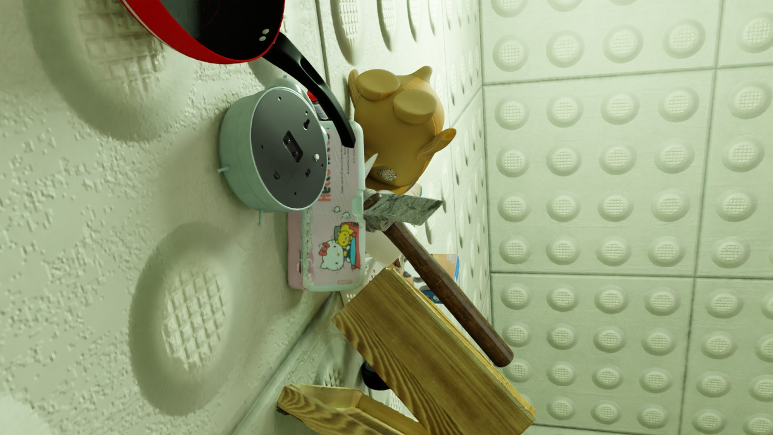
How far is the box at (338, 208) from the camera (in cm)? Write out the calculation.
Opposite edges: (326, 121), (325, 292)
Physical size across the view ≈ 20.5 cm
Size in the image = sqrt((326 - 325)^2 + (292 - 121)^2) = 171 px
Focal length ≈ 550 px
Depth = focal length * physical size / size in the image = 550 * 20.5 / 171 = 65.9 cm
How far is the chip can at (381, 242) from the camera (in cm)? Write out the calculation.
Opposite edges: (415, 184), (385, 267)
Physical size across the view ≈ 15.4 cm
Size in the image = sqrt((415 - 385)^2 + (267 - 184)^2) = 88 px
Depth = focal length * physical size / size in the image = 550 * 15.4 / 88 = 96.2 cm
